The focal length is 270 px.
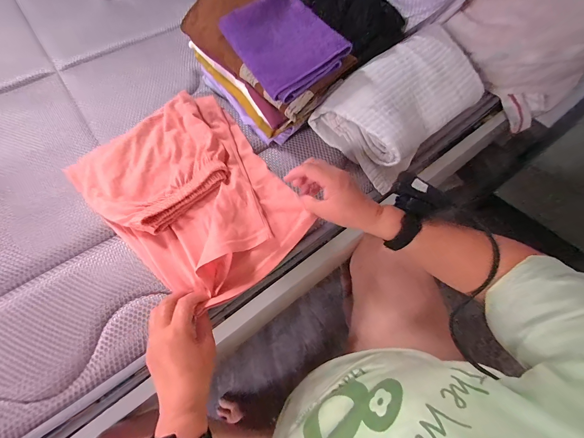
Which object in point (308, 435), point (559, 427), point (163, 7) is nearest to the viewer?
point (559, 427)

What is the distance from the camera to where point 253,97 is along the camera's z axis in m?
0.431

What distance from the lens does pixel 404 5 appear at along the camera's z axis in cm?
43.4

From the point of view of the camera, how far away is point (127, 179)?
0.425 metres

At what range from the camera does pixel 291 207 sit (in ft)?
1.370

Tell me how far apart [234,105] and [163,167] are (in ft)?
0.561

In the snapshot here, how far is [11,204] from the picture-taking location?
16.87 inches

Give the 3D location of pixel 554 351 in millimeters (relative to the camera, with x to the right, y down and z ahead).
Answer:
(229, 115, 231)

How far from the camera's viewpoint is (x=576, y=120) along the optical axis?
0.676 m

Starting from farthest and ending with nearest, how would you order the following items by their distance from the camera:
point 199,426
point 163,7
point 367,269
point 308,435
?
1. point 163,7
2. point 367,269
3. point 308,435
4. point 199,426

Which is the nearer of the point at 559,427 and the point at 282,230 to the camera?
the point at 559,427

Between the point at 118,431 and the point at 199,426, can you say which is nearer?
the point at 199,426

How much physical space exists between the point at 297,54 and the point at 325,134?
0.134m

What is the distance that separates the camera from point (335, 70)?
401 mm

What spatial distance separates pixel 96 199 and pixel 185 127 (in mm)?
183

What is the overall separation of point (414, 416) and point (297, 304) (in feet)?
2.017

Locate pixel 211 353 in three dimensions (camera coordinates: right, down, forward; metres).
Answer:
(-0.095, 0.159, 0.314)

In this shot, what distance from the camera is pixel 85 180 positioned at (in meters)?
0.428

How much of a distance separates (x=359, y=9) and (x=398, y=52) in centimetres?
10.5

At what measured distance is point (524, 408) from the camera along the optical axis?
0.204m

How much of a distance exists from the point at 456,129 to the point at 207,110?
1.509 feet

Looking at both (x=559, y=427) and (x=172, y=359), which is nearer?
(x=559, y=427)

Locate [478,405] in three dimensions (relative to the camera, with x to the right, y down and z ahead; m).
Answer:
(0.161, 0.161, 0.229)
